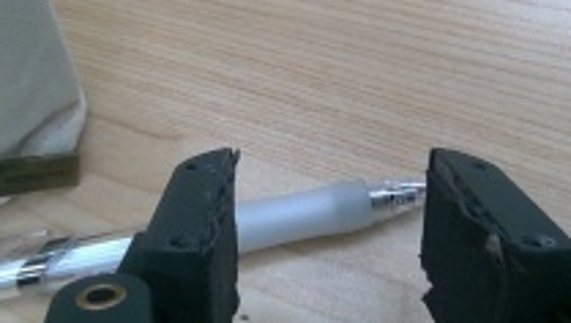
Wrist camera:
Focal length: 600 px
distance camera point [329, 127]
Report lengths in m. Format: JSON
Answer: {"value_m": 0.155}
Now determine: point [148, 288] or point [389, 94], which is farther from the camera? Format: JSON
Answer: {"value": "point [389, 94]"}
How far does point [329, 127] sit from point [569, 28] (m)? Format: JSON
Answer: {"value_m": 0.073}
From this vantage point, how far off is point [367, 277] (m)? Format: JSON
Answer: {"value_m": 0.135}
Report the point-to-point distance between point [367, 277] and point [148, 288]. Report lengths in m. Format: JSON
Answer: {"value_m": 0.074}
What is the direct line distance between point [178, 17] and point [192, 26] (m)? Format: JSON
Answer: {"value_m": 0.006}
